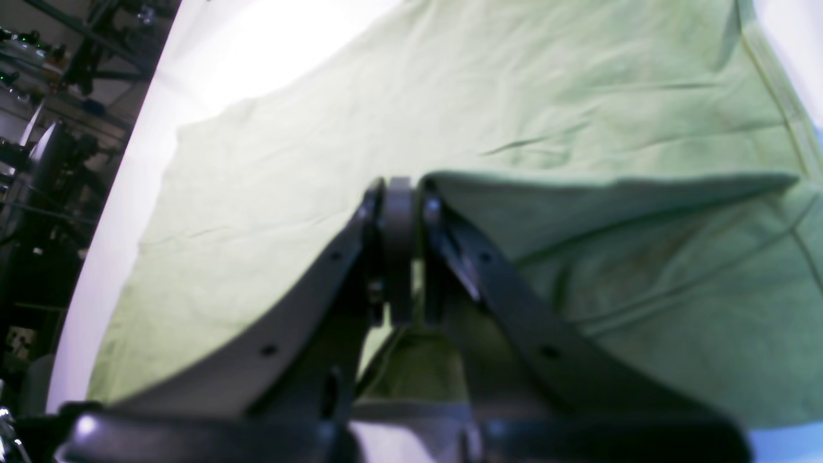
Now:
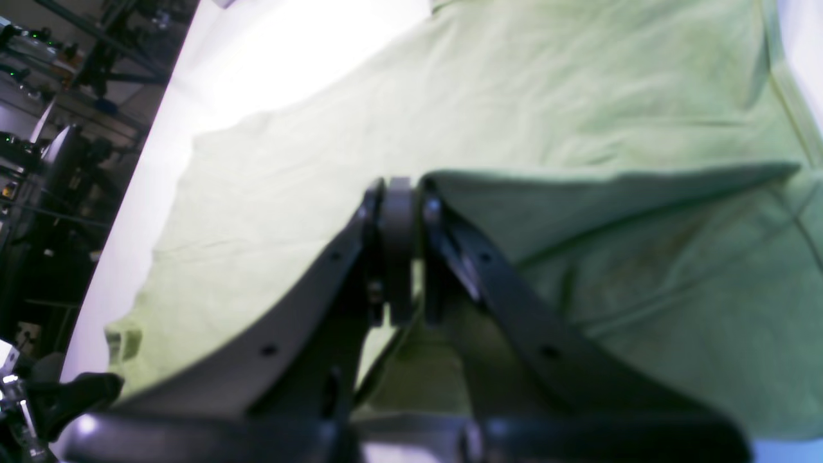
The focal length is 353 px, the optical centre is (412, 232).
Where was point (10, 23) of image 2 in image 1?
[1, 27]
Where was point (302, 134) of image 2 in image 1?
[286, 120]
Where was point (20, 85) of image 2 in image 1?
[10, 88]
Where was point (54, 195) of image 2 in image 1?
[41, 193]
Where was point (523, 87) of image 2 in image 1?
[501, 61]
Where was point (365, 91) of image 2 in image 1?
[347, 74]
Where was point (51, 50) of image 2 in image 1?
[40, 53]
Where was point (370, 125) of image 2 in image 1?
[352, 106]
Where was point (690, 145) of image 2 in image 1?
[663, 108]
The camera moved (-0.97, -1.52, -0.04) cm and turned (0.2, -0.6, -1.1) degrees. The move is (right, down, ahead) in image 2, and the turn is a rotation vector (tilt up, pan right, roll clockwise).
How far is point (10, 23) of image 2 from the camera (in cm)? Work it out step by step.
Match in image 1: (1, 27)
Lens distortion: too large to triangulate
Depth ≈ 252.0 cm
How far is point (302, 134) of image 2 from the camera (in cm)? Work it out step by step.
Match in image 1: (286, 120)
Lens distortion: small
Without the rotation = (286, 120) rotated by (-0.2, 0.6, 1.1) degrees = (292, 119)
Disparity in y = 119 − 134 = -15 px
Pixels from centre = 119 − 232 = -113 px
Depth = (focal length × move down − pixels from centre × move ahead) / disparity = (353 × (-1.52) − (-113) × (-0.04)) / (-15) = (-536.56 − 4.52) / (-15) = -541.08 / (-15) = 36.1 cm
